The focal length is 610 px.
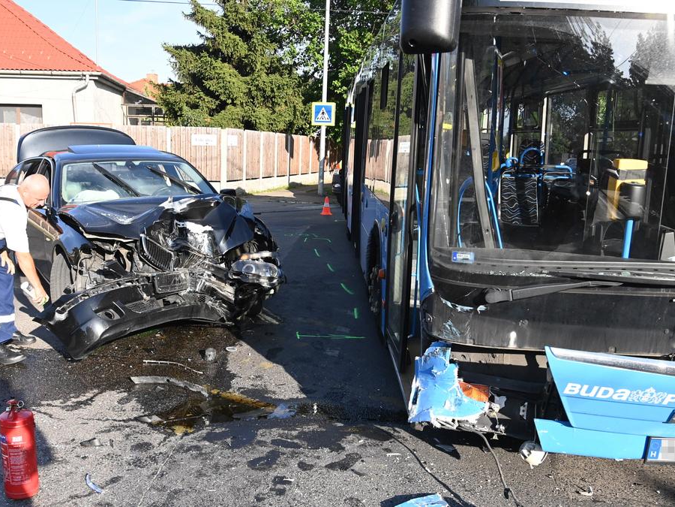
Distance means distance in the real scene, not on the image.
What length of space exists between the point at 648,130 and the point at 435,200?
1291mm

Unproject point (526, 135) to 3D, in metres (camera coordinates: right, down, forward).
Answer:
(1.30, -0.81, 4.17)

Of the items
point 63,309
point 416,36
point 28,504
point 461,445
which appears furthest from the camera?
point 63,309

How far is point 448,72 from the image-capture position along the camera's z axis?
335 centimetres

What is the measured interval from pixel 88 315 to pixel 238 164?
19.0m

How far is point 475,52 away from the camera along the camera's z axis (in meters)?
3.32

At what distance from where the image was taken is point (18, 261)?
17.7 feet

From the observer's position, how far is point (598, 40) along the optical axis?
3.32m

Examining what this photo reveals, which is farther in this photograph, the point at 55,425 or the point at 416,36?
the point at 55,425

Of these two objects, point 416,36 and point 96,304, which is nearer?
point 416,36

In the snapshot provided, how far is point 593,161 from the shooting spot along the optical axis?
375 centimetres

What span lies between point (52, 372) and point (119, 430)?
146 cm

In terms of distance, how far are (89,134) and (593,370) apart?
1099 cm

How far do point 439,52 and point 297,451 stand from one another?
2613mm

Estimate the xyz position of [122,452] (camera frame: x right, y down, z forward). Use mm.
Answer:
(-1376, 1275, 3999)

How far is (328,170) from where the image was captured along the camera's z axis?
3508 centimetres

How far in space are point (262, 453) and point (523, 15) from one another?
3.05m

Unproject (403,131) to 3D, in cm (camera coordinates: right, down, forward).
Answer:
(52, -96, 483)

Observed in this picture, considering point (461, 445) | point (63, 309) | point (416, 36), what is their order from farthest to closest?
point (63, 309), point (461, 445), point (416, 36)

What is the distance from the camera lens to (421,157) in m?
3.71

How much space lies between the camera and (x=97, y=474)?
371 centimetres

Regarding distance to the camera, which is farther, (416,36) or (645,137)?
(645,137)

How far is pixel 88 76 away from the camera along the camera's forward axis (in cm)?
2441
